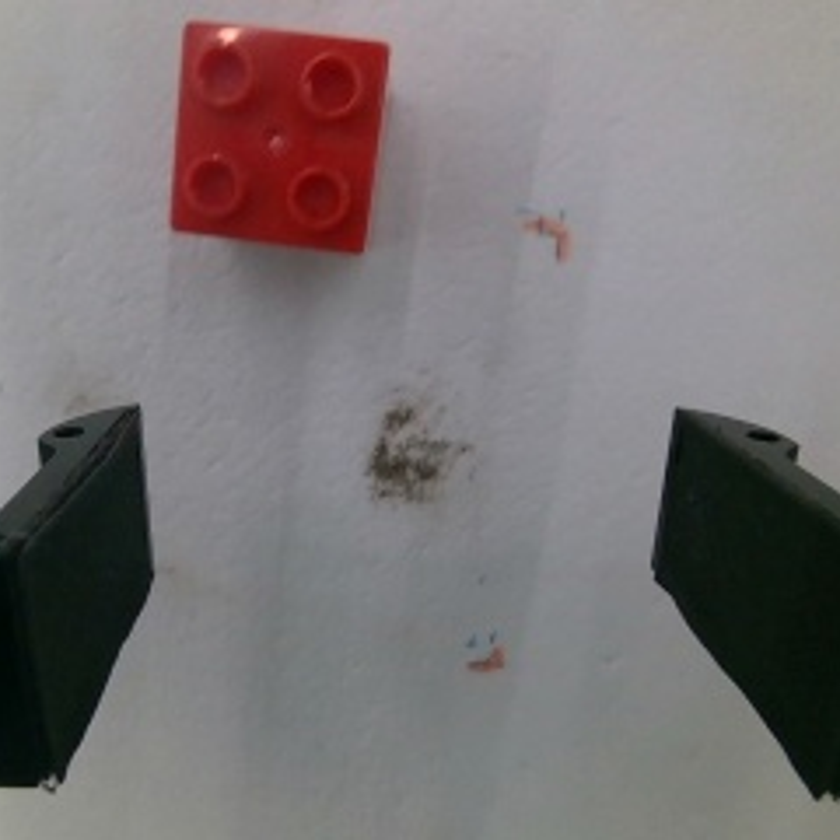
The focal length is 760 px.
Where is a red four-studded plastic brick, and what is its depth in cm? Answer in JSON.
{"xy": [281, 89], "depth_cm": 11.1}
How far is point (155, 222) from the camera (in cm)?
15.8
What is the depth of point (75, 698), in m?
0.078
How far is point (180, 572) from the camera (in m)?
0.176
